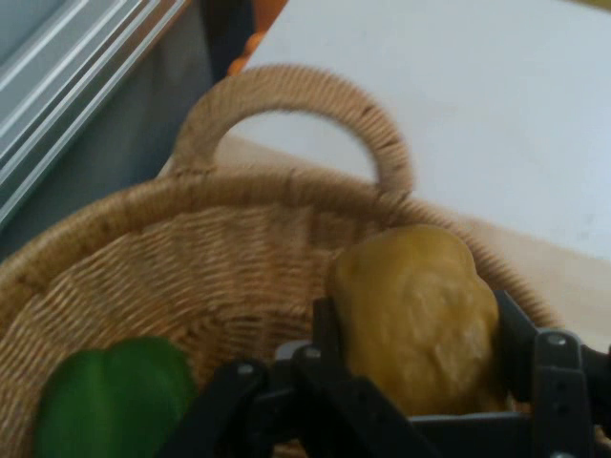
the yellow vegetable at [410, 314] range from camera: 16 centimeters
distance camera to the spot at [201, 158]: 27 centimeters
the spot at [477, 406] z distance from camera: 15 centimeters
